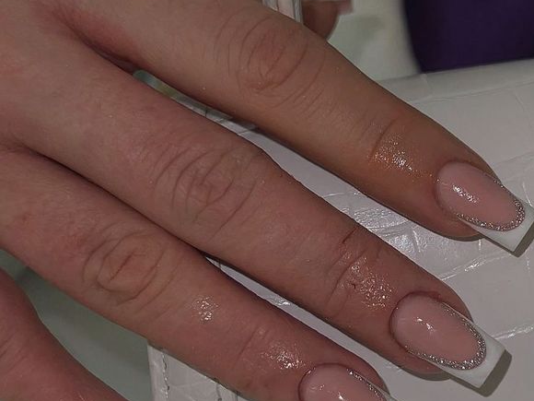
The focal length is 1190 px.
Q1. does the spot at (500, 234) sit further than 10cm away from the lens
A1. Yes.

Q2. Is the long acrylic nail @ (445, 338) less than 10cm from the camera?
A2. No.

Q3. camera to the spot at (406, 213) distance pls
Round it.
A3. About 21cm.

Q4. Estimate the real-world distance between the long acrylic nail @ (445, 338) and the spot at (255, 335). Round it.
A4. About 3cm.

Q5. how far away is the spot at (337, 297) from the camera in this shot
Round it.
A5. About 21cm.

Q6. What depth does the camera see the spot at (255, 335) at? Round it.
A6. About 21cm.

